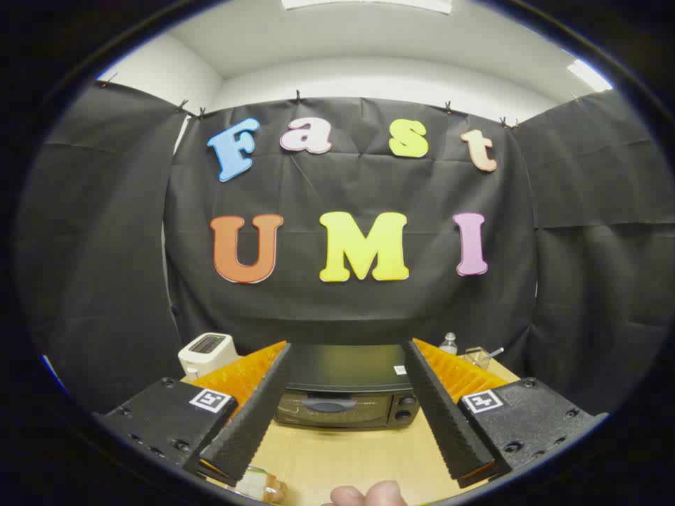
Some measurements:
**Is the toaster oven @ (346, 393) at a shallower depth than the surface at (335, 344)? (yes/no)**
yes

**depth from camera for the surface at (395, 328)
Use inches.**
approx. 33.1 in

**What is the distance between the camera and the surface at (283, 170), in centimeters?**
approx. 92.7 cm

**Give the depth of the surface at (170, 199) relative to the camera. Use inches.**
approx. 33.4 in

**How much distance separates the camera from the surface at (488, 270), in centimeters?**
approx. 86.6 cm

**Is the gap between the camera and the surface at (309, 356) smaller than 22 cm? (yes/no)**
no

